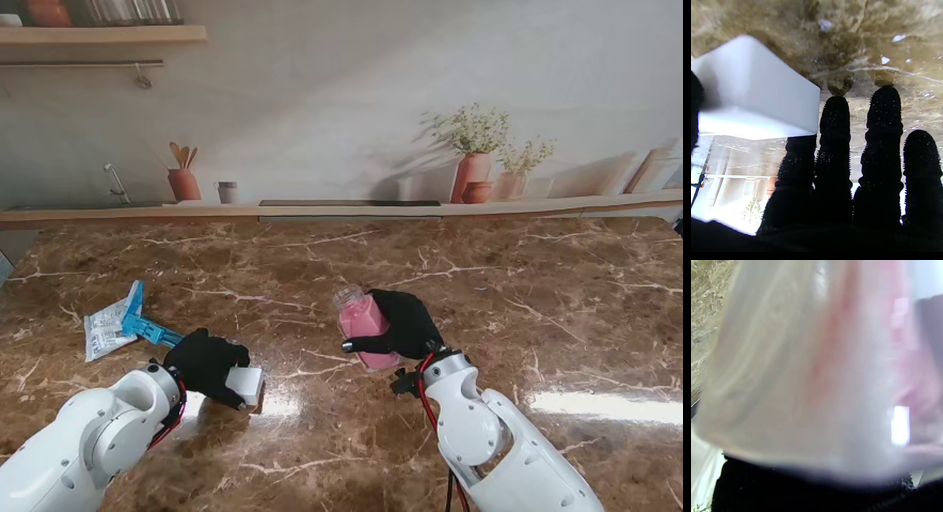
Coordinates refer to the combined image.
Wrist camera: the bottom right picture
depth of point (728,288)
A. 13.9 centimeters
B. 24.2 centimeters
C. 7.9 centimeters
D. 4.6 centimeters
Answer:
B
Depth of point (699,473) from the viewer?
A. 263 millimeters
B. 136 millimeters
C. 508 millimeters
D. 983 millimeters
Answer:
C
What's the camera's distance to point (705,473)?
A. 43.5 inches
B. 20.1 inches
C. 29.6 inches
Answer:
B
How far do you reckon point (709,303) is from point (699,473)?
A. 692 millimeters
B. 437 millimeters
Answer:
B
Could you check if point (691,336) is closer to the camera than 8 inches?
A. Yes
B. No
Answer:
B
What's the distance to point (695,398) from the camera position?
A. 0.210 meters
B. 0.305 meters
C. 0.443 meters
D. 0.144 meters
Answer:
C
